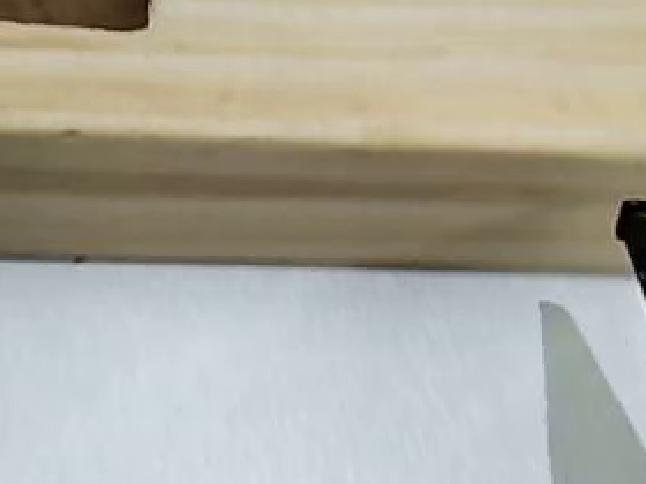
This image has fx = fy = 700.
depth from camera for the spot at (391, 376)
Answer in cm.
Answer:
10.8 centimetres.
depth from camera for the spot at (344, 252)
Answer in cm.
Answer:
11.4 centimetres.
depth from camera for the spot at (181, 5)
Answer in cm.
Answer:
10.2 centimetres.
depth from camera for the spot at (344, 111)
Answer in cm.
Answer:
9.5 centimetres.
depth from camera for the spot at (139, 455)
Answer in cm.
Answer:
9.7 centimetres.
